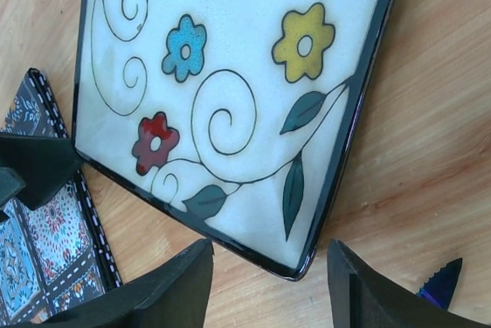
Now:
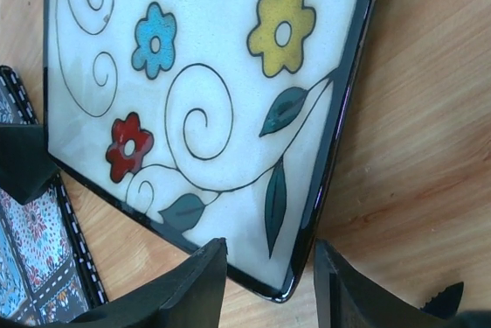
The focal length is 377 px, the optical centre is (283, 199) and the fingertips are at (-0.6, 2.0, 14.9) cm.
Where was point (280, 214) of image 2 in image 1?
[297, 202]
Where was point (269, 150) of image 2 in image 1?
[289, 146]
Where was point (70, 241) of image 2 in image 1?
[90, 233]
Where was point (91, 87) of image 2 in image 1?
[120, 89]
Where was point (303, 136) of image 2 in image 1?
[320, 133]
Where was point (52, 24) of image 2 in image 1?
[87, 31]
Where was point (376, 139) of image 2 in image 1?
[386, 136]
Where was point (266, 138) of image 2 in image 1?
[286, 136]
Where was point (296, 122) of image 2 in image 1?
[314, 122]
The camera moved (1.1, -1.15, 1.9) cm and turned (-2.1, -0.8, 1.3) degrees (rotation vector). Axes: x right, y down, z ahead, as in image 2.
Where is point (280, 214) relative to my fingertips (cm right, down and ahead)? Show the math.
Same point in image 1: (297, 202)
Lens distortion: small
Corrected for the turn = (297, 202) rotated by (2.1, 0.8, -1.3) degrees = (302, 188)
Disparity in y = 188 - 214 = -26 px
Pixels from centre = 188 - 199 = -11 px
Depth = (focal length · move down - pixels from centre · move ahead) / disparity = (377 · (-1.15) - (-11) · 1.9) / (-26) = (-433.55 - (-20.9)) / (-26) = -412.65 / (-26) = 15.9 cm
Right of the camera = (x - centre x) · depth / focal length = (280 - 283) · 15.9 / 377 = -0.1 cm
Down from the camera = (y - centre y) · depth / focal length = (214 - 199) · 15.9 / 377 = 0.6 cm
From the fingertips = (right, down, depth) - fingertips = (-0.1, 0.6, 15.9) - (-0.6, 2.0, 14.9) = (0.5, -1.4, 1.0) cm
Is that point where the fingertips would close? no
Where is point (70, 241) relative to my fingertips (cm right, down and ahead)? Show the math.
Same point in image 1: (90, 233)
Lens distortion: small
Corrected for the turn = (90, 233) rotated by (2.1, 0.8, -1.3) degrees = (98, 223)
Disparity in x = 98 - 70 = 28 px
Pixels from centre = 98 - 283 = -185 px
Depth = (focal length · move right - pixels from centre · move ahead) / disparity = (377 · 1.1 - (-185) · 1.9) / 28 = (414.7 - (-351.5)) / 28 = 766.2 / 28 = 27.4 cm
Right of the camera ≈ -15.7 cm
Down from the camera ≈ 3.1 cm
From the fingertips = (right, down, depth) - fingertips = (-15.7, 3.1, 27.4) - (-0.6, 2.0, 14.9) = (-15.1, 1.1, 12.5) cm
Is that point where the fingertips would close? no
